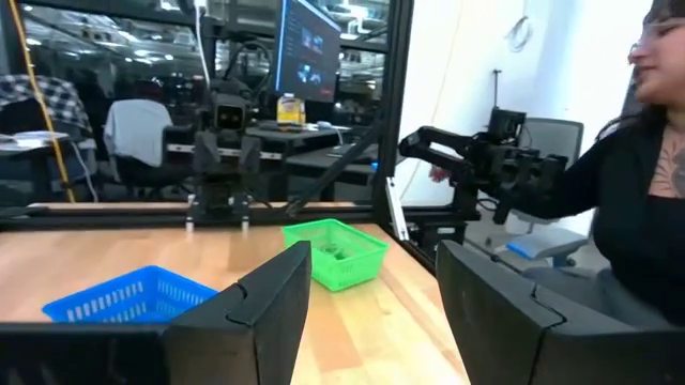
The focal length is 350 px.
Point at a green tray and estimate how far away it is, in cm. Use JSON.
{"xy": [336, 245], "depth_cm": 65.5}
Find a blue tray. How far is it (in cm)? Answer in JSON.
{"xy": [151, 294], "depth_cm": 42.8}
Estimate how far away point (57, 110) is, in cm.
228.2
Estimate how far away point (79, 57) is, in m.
2.697
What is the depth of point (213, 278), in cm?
53.3
